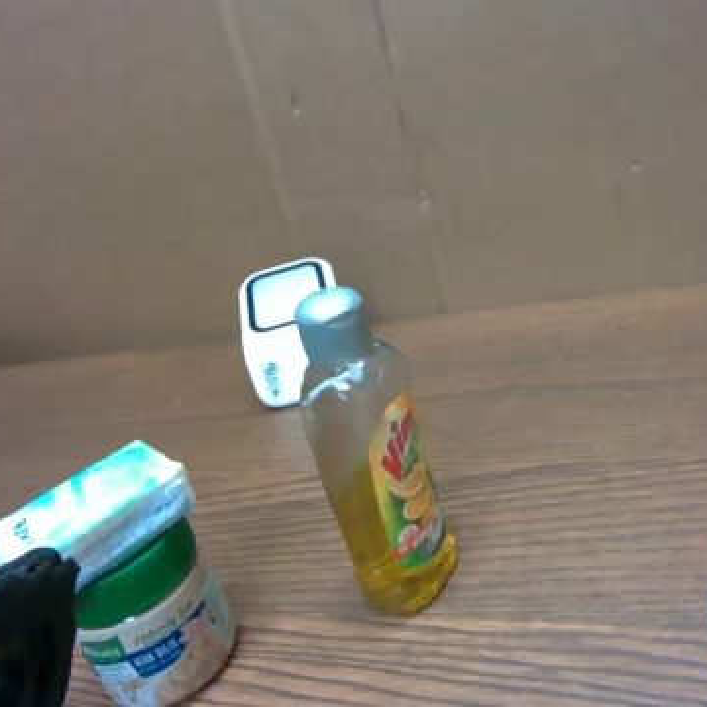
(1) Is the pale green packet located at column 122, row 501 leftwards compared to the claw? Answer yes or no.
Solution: Yes.
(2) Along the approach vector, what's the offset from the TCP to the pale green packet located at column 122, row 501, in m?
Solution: 0.15 meters.
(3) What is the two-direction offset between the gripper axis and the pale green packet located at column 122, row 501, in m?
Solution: Left by 0.12 meters, down by 0.10 meters.
